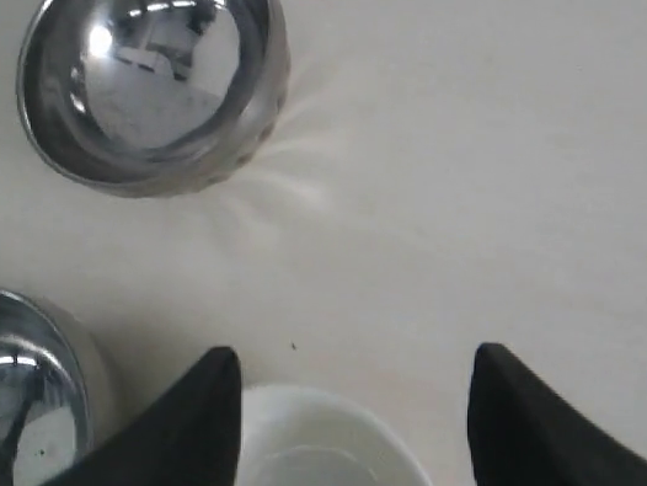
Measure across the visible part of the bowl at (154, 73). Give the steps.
Actual span ≈ 13.4 cm
Edge pixels: (17, 76), (287, 76)
Apparent span = 287 - 17 = 270 px
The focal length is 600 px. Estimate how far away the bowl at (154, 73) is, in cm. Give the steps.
Depth = focal length × actual span / apparent span = 600 × 13.4 / 270 = 29.8 cm
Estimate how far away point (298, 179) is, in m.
0.317
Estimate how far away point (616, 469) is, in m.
0.075
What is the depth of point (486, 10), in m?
0.315
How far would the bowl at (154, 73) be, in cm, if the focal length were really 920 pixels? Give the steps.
Depth = focal length × actual span / apparent span = 920 × 13.4 / 270 = 45.7 cm
